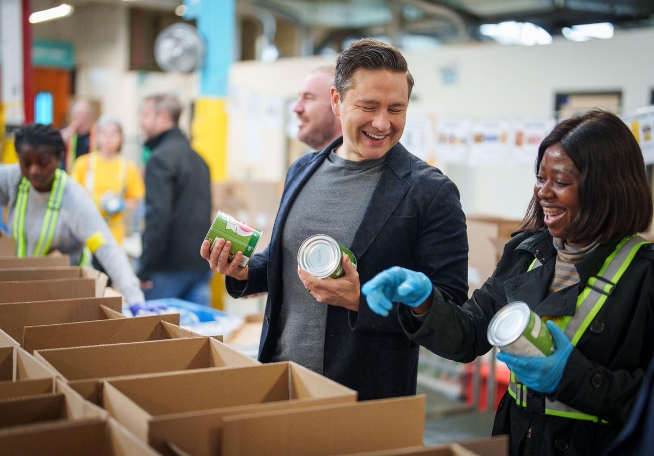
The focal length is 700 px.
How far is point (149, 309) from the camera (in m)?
2.559
